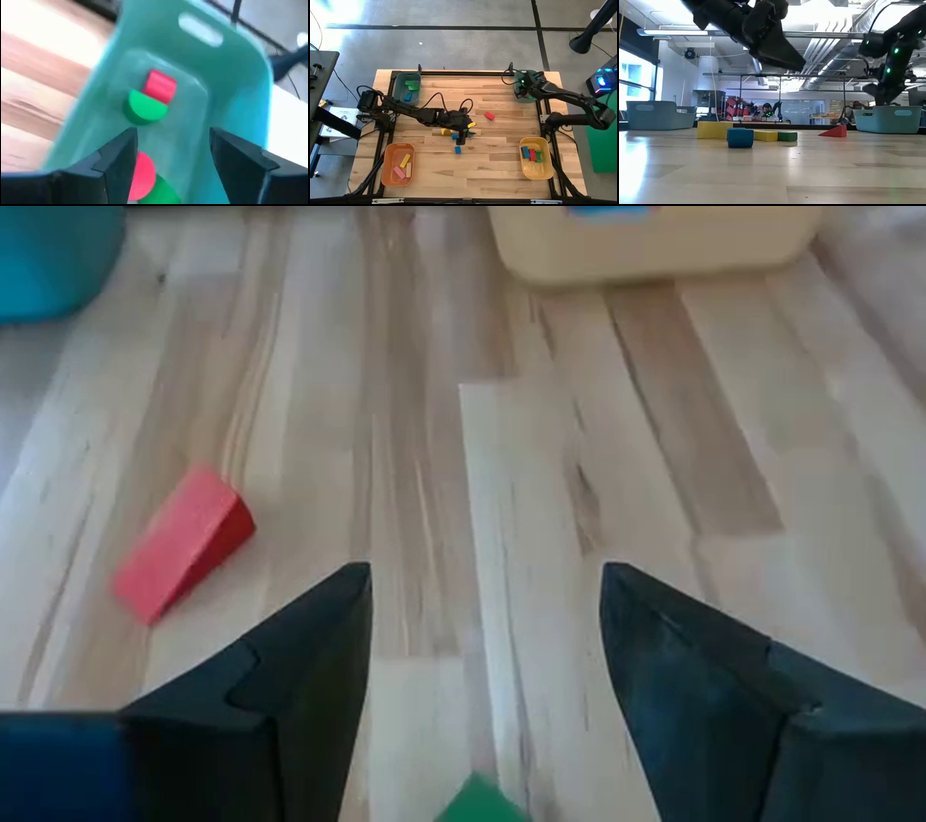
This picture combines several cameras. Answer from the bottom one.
How far from the tips of my gripper is the red wedge @ (183,543)?
A) 332 millimeters
B) 184 millimeters
Answer:
B
